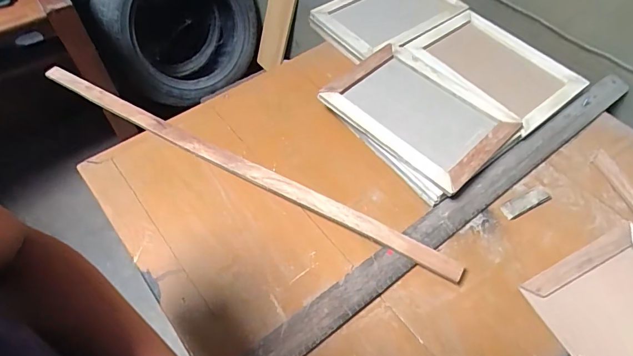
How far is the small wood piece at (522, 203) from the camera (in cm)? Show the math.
Opposite edges: (503, 214), (545, 190)
Actual size: about 8.0 cm
Size in the image = sqrt((545 - 503)^2 + (214 - 190)^2) = 48 px
Focal length: about 400 px
Distance = focal length * actual size / size in the image = 400 * 8.0 / 48 = 66.7 cm
